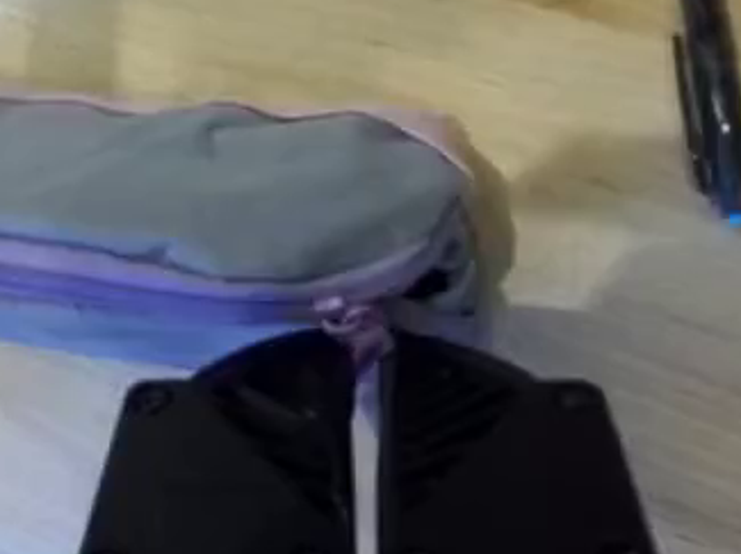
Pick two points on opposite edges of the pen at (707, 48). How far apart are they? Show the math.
True span ≈ 1.7 cm
Edges: (673, 54), (733, 44)
Apparent span = √((733 - 673)² + (54 - 44)²) = 61 px
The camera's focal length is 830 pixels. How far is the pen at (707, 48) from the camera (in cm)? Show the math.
Depth = focal length × true span / apparent span = 830 × 1.7 / 61 = 23.1 cm
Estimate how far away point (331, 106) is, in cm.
27.2
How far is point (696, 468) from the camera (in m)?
0.251
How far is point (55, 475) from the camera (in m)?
0.306
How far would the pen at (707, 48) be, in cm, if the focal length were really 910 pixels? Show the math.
Depth = focal length × true span / apparent span = 910 × 1.7 / 61 = 25.4 cm
